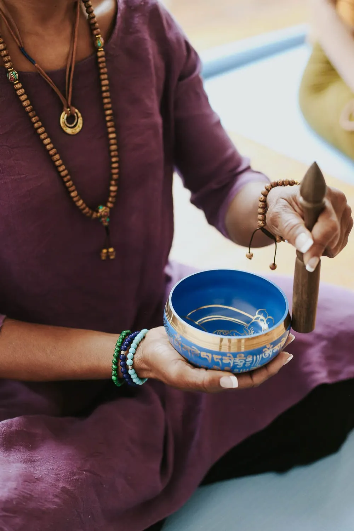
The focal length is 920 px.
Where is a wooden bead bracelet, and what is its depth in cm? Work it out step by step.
Pixel: (263, 216)
Endpoints: (251, 260), (275, 181)
Size in the image = sqrt((275 - 251)**2 + (260 - 181)**2) = 83 px
Physical size ~ 10.2 cm
Depth = focal length * physical size / size in the image = 920 * 10.2 / 83 = 113.1 cm
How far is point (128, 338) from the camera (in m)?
1.094
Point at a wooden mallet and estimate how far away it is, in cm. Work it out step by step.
Pixel: (301, 272)
Endpoints: (302, 333), (315, 162)
Size in the image = sqrt((315 - 302)**2 + (333 - 162)**2) = 171 px
Physical size ~ 18.4 cm
Depth = focal length * physical size / size in the image = 920 * 18.4 / 171 = 99.0 cm
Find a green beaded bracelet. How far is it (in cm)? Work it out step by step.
Pixel: (117, 358)
Endpoints: (115, 384), (124, 330)
Size in the image = sqrt((124 - 115)**2 + (384 - 330)**2) = 55 px
Physical size ~ 6.5 cm
Depth = focal length * physical size / size in the image = 920 * 6.5 / 55 = 108.7 cm
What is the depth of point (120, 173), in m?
1.153
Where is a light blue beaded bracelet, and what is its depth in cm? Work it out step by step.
Pixel: (131, 358)
Endpoints: (133, 382), (139, 332)
Size in the image = sqrt((139 - 133)**2 + (382 - 332)**2) = 50 px
Physical size ~ 6.0 cm
Depth = focal length * physical size / size in the image = 920 * 6.0 / 50 = 110.4 cm
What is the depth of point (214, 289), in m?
1.126
